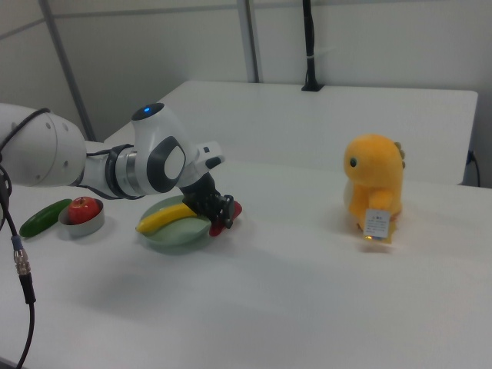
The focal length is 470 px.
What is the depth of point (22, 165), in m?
0.606
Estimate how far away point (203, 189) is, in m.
1.004
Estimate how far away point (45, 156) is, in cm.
62.6
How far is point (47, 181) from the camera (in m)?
0.654
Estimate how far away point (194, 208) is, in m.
1.101
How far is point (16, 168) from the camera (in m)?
0.602
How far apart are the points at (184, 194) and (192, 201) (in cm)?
2.2
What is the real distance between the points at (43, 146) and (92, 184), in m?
0.256
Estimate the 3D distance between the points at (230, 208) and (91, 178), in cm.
31.9
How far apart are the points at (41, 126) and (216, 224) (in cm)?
57.3
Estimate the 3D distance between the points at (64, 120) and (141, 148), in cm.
19.8
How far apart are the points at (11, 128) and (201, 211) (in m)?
0.551
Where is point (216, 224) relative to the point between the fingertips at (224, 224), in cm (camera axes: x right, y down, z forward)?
-1.9, -0.1, 0.5
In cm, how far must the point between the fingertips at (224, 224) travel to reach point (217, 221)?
2.0
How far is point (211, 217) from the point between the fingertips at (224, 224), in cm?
3.6
